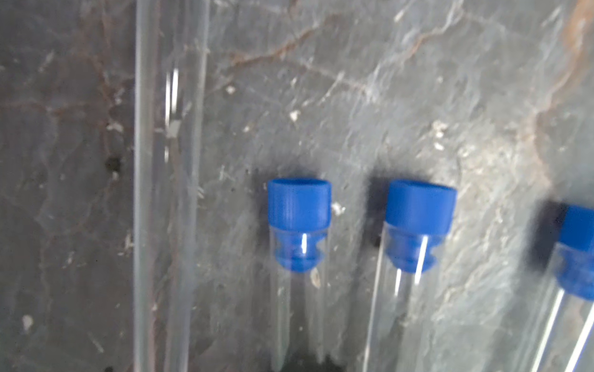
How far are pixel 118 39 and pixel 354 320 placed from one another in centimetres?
9.3

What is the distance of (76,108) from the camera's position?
0.274 ft

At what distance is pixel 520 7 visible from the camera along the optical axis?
0.262 feet

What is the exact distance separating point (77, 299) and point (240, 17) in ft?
0.279

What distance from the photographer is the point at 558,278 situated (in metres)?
0.084

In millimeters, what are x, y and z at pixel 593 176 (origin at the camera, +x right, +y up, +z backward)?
(77, 2, -84)

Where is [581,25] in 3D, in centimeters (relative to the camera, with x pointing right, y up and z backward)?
(6.8, 3.5, -8.0)

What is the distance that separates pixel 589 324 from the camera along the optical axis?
3.50 inches

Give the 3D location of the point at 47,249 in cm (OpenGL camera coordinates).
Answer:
(-7.0, -1.7, -8.8)

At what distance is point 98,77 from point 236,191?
0.044 meters

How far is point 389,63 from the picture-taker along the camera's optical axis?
8.2cm

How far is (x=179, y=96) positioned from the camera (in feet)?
0.272

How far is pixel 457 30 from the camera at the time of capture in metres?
0.081

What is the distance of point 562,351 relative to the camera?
90 millimetres

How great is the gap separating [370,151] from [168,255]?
61 millimetres

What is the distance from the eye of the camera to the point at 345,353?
0.091m

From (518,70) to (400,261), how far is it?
52mm
